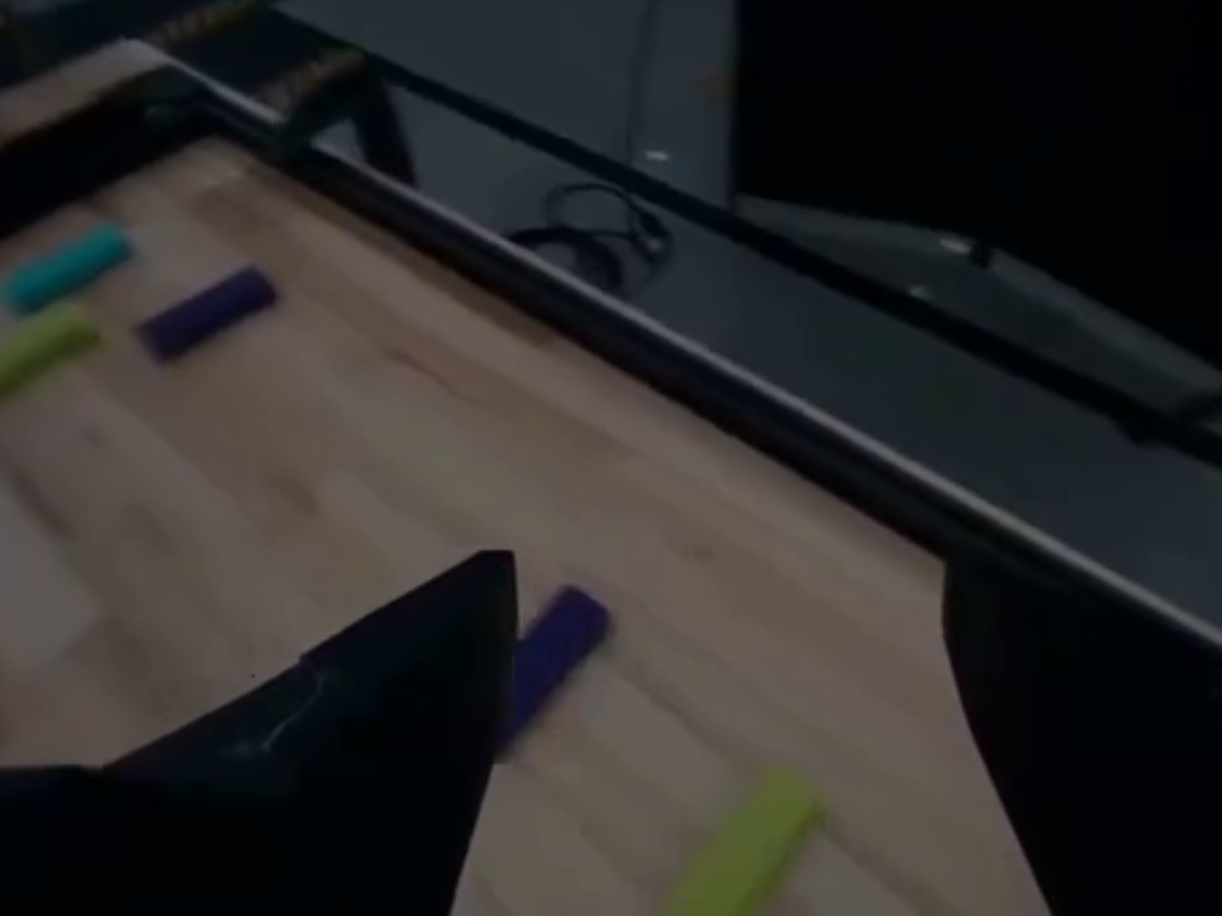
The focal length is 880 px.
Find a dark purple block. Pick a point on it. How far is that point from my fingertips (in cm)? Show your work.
Where the fingertips would meet: at (736, 583), depth ≈ 10.9 cm
Dark purple block: at (239, 294), depth ≈ 50.4 cm
Forward = object depth − fingertip depth = 50.4 − 10.9 = 39.5 cm
Right of the fingertips ≈ -24.7 cm
Down from the fingertips ≈ -9.8 cm
Total distance = √(forward² + right² + down²) = √(39.5² + (-24.7)² + (-9.8)²) = 47.6 cm
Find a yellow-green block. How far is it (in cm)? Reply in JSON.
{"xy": [58, 334], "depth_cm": 48.8}
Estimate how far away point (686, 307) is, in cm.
172.5
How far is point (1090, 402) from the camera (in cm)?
153.7
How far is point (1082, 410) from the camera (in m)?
1.533
